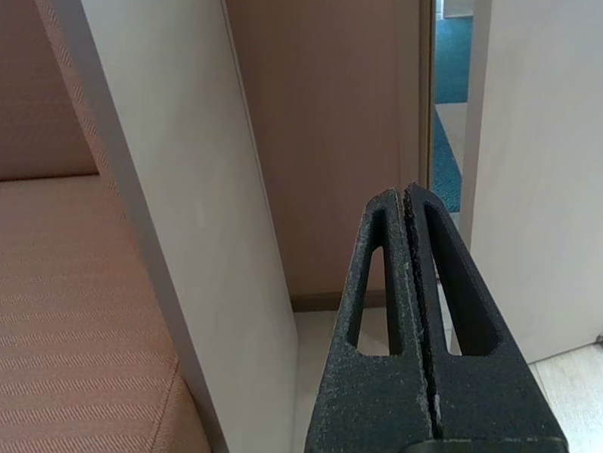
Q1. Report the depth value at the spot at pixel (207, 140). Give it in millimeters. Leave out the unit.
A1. 544

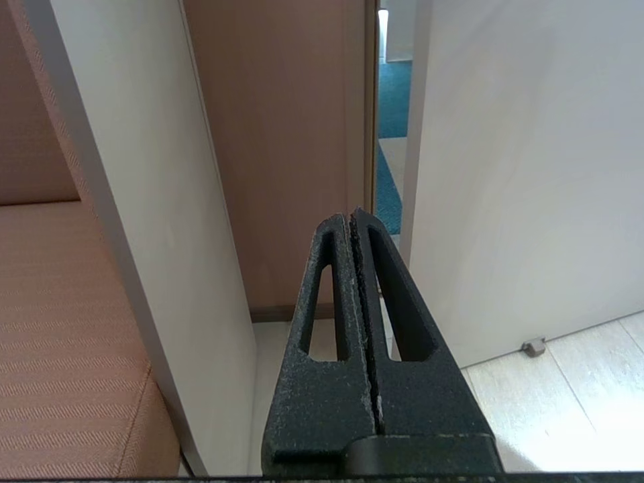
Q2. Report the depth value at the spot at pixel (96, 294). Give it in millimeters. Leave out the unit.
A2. 575

